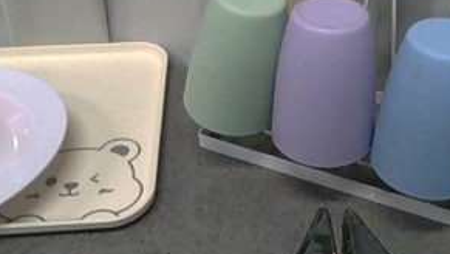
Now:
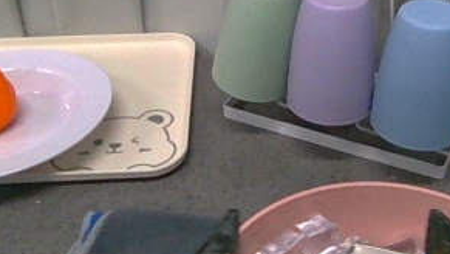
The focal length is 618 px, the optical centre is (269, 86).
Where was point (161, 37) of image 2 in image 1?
[128, 48]
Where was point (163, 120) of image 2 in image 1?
[128, 151]
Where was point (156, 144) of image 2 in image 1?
[120, 184]
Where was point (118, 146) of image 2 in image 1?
[74, 186]
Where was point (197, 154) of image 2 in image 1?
[167, 194]
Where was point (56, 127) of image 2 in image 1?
[2, 163]
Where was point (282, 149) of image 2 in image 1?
[267, 187]
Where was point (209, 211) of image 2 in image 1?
out of view
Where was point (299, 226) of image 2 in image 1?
out of view
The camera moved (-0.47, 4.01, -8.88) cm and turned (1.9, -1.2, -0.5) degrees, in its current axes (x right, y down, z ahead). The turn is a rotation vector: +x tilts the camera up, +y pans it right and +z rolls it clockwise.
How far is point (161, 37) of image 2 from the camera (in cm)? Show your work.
Same point in image 1: (128, 48)
Lens distortion: small
With the camera's turn undone = (128, 48) rotated by (-1.9, 1.2, 0.5) degrees = (142, 67)
Shift in y = 67 - 37 = 30 px
Pixels from centre = 67 - 86 = -19 px
Depth = (focal length × move down - pixels from centre × move ahead) / shift = (618 × 4.01 - (-19) × (-8.88)) / 30 = (2478.18 - 168.72) / 30 = 2309.46 / 30 = 77.0 cm
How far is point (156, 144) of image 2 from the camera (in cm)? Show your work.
Same point in image 1: (120, 184)
Lens distortion: small
With the camera's turn undone = (120, 184) rotated by (-1.9, 1.2, 0.5) degrees = (132, 203)
Shift in y = 203 - 144 = 59 px
Pixels from centre = 203 - 86 = 117 px
Depth = (focal length × move down - pixels from centre × move ahead) / shift = (618 × 4.01 - 117 × (-8.88)) / 59 = (2478.18 - (-1038.96)) / 59 = 3517.14 / 59 = 59.6 cm
